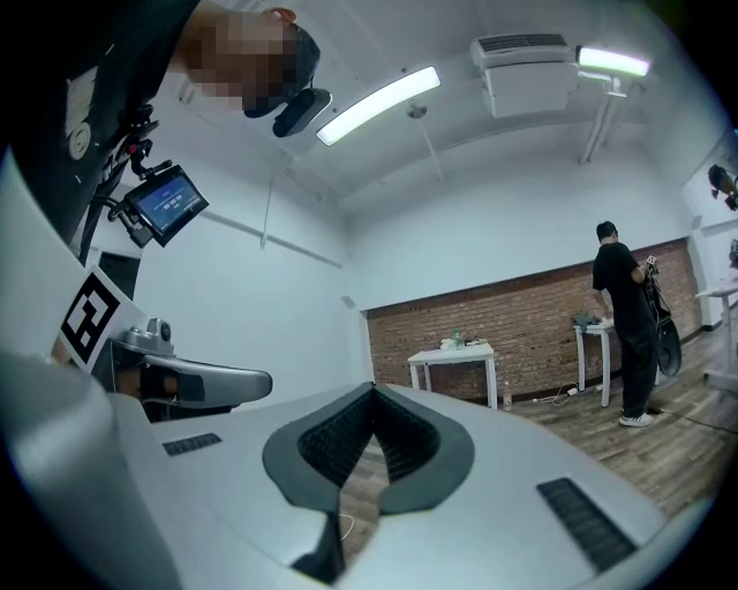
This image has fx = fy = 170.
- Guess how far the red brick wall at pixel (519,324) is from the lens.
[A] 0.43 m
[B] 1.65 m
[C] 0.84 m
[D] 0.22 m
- B
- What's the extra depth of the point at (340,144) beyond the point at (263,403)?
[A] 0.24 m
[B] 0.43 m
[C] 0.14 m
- B
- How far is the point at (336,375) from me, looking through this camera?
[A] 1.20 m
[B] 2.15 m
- B
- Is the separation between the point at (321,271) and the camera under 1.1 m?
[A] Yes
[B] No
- B
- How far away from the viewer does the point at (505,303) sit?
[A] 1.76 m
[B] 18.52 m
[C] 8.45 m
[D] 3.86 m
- A
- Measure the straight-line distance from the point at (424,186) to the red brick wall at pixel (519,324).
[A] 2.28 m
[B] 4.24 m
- A
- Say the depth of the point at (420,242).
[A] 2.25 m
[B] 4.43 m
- A
